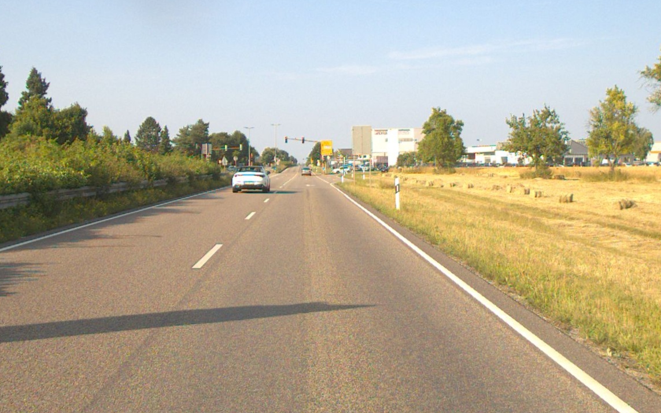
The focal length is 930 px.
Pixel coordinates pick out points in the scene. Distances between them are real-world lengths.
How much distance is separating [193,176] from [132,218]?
84.6 feet

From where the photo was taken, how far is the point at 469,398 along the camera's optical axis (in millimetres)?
6172

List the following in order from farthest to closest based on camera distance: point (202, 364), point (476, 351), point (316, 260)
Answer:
point (316, 260) > point (476, 351) > point (202, 364)

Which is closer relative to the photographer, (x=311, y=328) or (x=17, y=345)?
(x=17, y=345)

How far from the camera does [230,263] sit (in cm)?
1423

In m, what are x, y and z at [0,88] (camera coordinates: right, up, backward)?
(-24.88, 8.50, -70.05)

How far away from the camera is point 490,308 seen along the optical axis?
9959 mm

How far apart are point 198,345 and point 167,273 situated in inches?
198

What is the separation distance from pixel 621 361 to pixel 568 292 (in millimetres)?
3812

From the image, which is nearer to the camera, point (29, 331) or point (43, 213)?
point (29, 331)

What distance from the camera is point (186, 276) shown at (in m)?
12.6

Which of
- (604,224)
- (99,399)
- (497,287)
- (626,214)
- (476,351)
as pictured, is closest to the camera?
(99,399)

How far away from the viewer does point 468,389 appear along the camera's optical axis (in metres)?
6.35

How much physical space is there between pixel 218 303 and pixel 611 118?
6664 cm

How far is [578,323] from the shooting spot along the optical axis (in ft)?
31.0

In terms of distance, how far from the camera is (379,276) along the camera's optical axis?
12.8 m

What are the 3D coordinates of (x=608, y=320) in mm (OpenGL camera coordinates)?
(2713, -1063, -9201)

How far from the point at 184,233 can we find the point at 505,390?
46.2 feet

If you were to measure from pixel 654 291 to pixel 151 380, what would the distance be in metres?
7.54

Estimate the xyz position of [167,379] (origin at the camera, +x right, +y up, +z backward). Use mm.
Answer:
(-1148, -1162, -6657)

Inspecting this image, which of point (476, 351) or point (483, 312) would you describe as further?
point (483, 312)

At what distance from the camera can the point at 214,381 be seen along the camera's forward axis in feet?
21.7

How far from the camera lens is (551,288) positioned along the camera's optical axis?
36.8 feet
